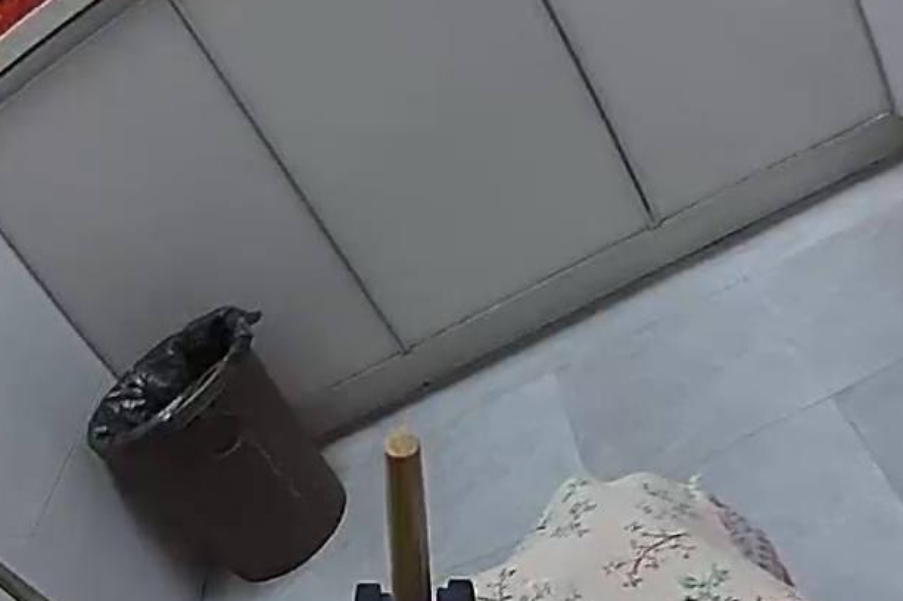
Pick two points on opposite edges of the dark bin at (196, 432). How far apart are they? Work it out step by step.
Real span ≈ 36.2 cm
Opposite edges: (156, 346), (271, 578)
Apparent span = sqrt((271 - 156)^2 + (578 - 346)^2) = 259 px
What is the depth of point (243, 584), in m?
1.245
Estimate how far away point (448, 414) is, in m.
1.318
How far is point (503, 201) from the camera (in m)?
1.205
